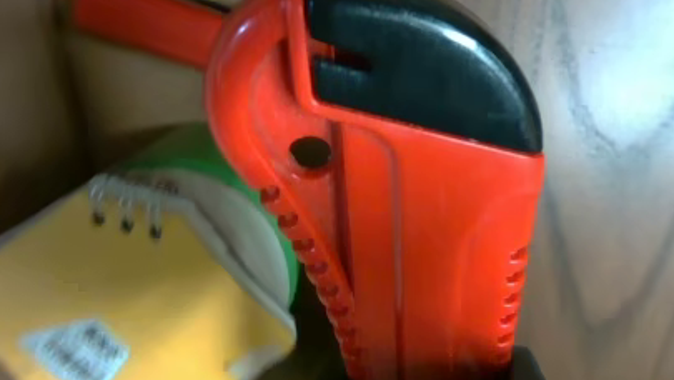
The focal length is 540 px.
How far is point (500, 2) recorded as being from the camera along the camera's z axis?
0.219m

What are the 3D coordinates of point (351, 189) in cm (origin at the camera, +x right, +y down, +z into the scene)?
(0.2, 0.0, 6.3)

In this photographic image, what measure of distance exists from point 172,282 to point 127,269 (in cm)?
1.4

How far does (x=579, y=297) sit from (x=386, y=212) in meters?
0.239

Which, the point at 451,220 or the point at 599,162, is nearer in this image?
the point at 451,220

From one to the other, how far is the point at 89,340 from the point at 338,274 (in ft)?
0.460

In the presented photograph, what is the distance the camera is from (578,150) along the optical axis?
23.8 cm

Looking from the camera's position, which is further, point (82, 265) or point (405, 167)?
point (82, 265)

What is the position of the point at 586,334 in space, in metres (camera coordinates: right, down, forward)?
(0.133, 0.077, 0.272)

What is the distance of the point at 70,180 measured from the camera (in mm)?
246

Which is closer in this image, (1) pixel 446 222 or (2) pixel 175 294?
(1) pixel 446 222

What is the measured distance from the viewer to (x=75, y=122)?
251 mm

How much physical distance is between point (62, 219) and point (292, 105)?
5.38 inches

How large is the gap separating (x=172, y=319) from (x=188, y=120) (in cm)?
10.3

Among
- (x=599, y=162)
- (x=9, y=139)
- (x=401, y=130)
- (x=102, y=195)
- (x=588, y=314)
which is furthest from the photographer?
(x=588, y=314)

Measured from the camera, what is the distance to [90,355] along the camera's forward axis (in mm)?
181

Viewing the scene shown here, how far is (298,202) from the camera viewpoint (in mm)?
65

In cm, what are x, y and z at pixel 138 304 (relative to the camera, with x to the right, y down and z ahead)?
(-5.9, 3.5, 17.4)

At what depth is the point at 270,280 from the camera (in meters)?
0.185

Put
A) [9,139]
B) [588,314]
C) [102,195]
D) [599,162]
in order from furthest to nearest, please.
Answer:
[588,314]
[599,162]
[9,139]
[102,195]

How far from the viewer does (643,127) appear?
0.760 ft

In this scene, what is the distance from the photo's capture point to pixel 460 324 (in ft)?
0.226
